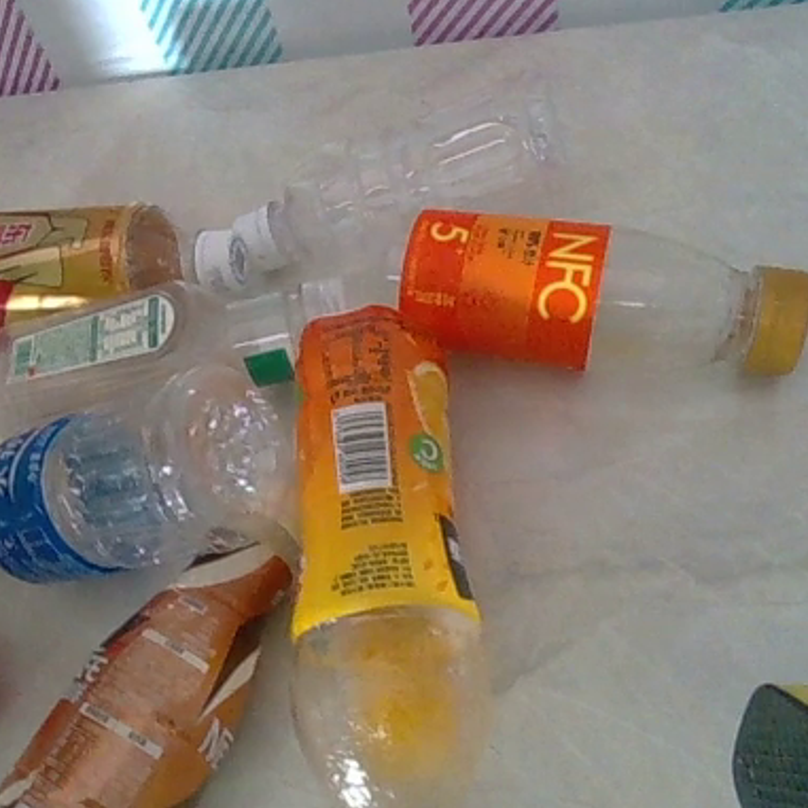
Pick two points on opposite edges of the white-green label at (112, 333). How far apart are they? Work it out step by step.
Actual span ≈ 7.6 cm
Edge pixels: (10, 359), (173, 318)
Apparent span = sqrt((173 - 10)^2 + (359 - 318)^2) = 168 px
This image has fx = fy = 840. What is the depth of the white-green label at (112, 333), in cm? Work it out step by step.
Distance from the camera = focal length * actual span / apparent span = 840 * 7.6 / 168 = 38.0 cm
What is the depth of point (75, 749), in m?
0.256
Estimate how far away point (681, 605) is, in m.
0.289
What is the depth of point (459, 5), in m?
0.497
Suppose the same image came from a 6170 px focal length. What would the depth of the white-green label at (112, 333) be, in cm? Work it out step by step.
Distance from the camera = focal length * actual span / apparent span = 6170 * 7.6 / 168 = 279.1 cm
